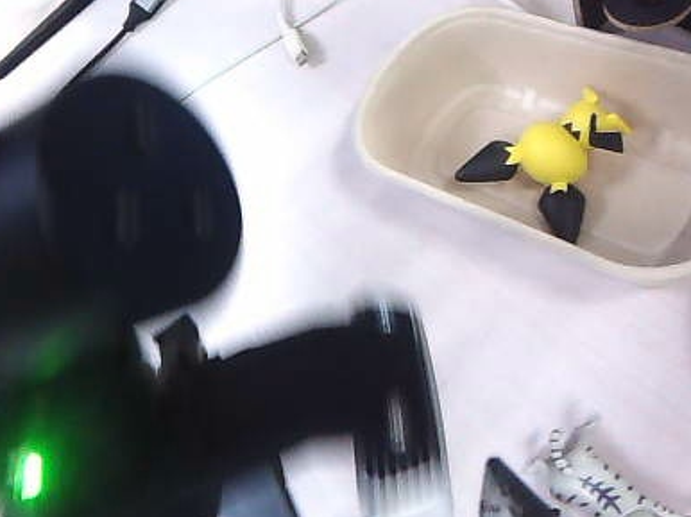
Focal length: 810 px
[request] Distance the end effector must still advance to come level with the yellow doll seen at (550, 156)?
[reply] About 27.7 centimeters.
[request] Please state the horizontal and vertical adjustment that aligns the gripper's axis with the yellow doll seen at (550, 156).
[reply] 15.0 centimeters right; 12.6 centimeters down.
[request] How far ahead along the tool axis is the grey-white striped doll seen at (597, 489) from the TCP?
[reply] About 14.6 centimeters.
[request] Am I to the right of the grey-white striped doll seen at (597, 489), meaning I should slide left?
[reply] Nope.
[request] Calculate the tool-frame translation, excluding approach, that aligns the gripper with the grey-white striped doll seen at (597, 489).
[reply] 14.4 centimeters right; 19.9 centimeters down.
